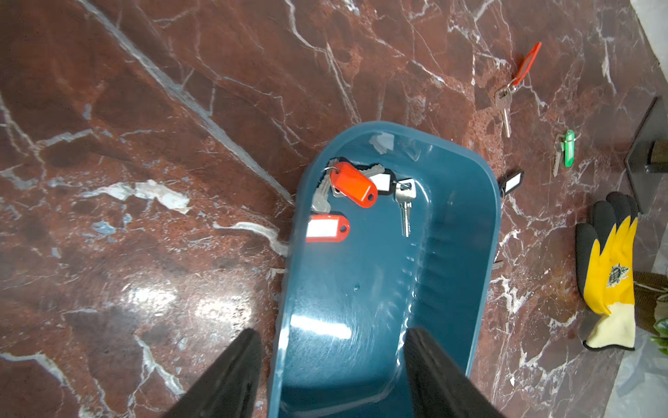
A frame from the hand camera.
The red-tagged key at x=351, y=182: still ahead of the fingertips after they advance 6 centimetres in the direction they face? Answer yes or no.
Yes.
Which way should you move, and how far in each direction, so you point directly at the red-tagged key at x=351, y=182?
You'd go 1.5 centimetres to the right and 1.8 centimetres up.
